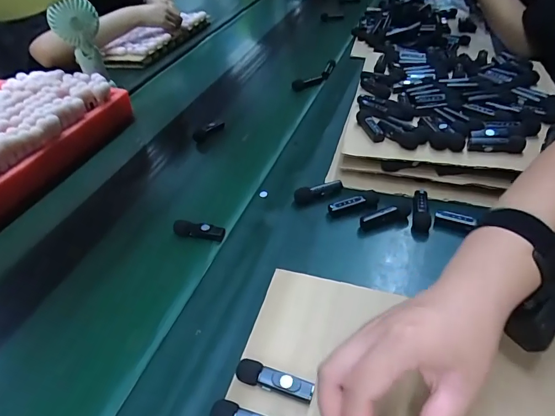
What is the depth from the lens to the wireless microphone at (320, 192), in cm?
51.3
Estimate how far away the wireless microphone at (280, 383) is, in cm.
32.6
